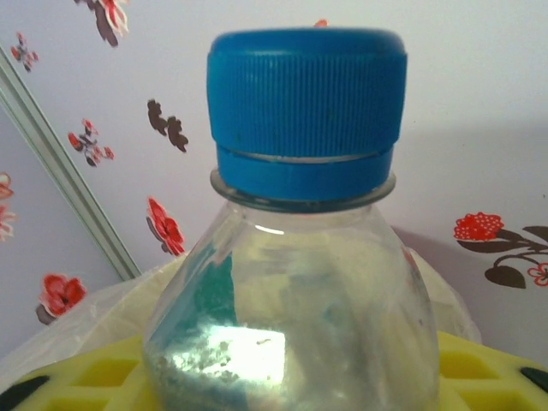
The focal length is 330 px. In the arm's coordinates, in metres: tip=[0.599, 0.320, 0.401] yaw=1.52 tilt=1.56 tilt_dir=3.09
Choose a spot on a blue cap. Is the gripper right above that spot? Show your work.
Blue cap: at (306, 112)
Spot straight below the gripper: (282, 336)
Offset right in the image ≈ 0.020 m
Offset up in the image ≈ -0.008 m, after correcting for the viewing angle (in raw pixels, the point is above the landing spot)
Image right, in the arm's axes = (cos(yaw), sin(yaw)) = (cos(1.52), sin(1.52)) = (0.051, 0.999)
Image up, in the arm's axes = (-sin(yaw), cos(yaw)) = (-0.999, 0.051)
Move = offset right × image right + offset up × image up = 0.020 × (0.051, 0.999) + (-0.008) × (-0.999, 0.051) = (0.009, 0.020) m
Goal = tip + move = (0.599, 0.320) + (0.009, 0.020) = (0.608, 0.340) m
Distance to move = √(0.009² + 0.020²) = 0.022 m
Lined up (within 0.02 m)? 0.022 ≥ 0.02, so no
